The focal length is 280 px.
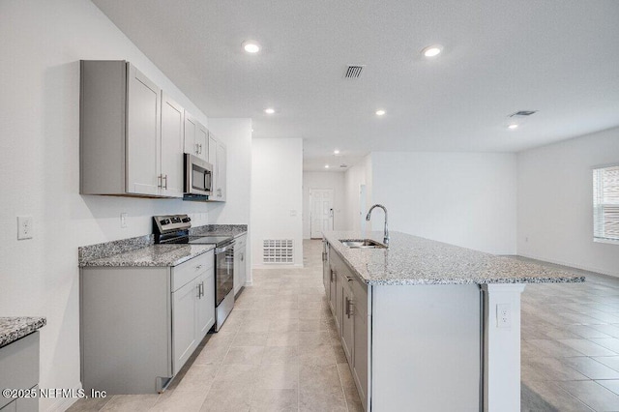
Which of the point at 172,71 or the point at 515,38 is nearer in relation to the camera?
the point at 515,38

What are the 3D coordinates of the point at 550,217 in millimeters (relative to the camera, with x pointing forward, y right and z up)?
(6125, 5357, -247)

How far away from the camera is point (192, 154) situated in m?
2.91

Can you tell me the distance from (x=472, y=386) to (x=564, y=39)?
2806 millimetres

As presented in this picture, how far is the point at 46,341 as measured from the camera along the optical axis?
1556mm

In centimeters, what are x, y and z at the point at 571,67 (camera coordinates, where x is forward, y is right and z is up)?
(278, 264, 140)

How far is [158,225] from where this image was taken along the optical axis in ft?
8.89

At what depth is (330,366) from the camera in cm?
215

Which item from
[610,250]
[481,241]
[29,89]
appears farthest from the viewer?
[481,241]

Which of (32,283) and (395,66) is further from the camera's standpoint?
(395,66)

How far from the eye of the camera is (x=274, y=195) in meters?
5.60

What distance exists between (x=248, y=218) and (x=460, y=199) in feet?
18.5

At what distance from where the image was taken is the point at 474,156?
23.4 feet

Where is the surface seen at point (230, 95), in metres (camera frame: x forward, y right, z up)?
(3.47, -0.99, 1.39)

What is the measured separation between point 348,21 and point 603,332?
3.81 m

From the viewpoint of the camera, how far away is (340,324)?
2367 mm

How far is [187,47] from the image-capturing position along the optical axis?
2443 millimetres

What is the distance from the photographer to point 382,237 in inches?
123

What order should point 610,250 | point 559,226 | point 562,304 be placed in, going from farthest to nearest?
point 559,226
point 610,250
point 562,304

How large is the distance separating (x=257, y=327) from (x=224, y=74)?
268 centimetres

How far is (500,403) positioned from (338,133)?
4629 millimetres

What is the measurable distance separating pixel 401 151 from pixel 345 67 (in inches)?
188

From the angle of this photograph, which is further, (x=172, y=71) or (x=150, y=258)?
(x=172, y=71)
